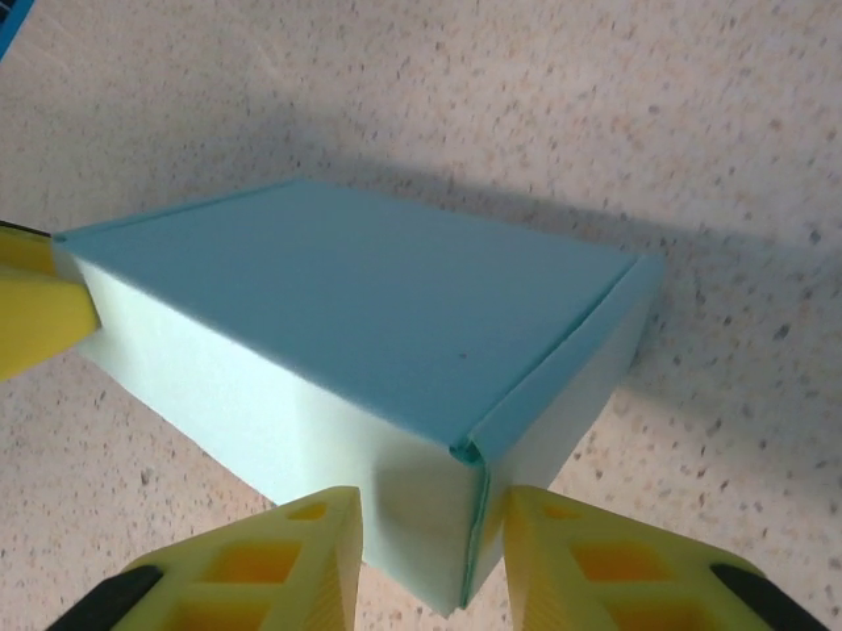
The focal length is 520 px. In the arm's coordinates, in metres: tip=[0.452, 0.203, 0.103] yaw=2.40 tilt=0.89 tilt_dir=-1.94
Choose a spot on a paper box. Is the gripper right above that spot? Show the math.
Paper box: at (413, 354)
Going straight down, the gripper lands at: (430, 511)
Offset right in the image ≈ -0.002 m
Offset up in the image ≈ 0.030 m
Image right, in the arm's axes = (cos(yaw), sin(yaw)) = (cos(2.40), sin(2.40)) = (-0.737, 0.675)
Image up, in the arm's axes = (-sin(yaw), cos(yaw)) = (-0.675, -0.737)
Move = offset right × image right + offset up × image up = -0.002 × (-0.737, 0.675) + 0.030 × (-0.675, -0.737) = (-0.019, -0.023) m
Goal = tip + move = (0.452, 0.203) + (-0.019, -0.023) = (0.433, 0.180) m
Distance to move = √((-0.019)² + (-0.023)²) = 0.030 m
Lined up (within 0.02 m)? 0.030 ≥ 0.02, so no
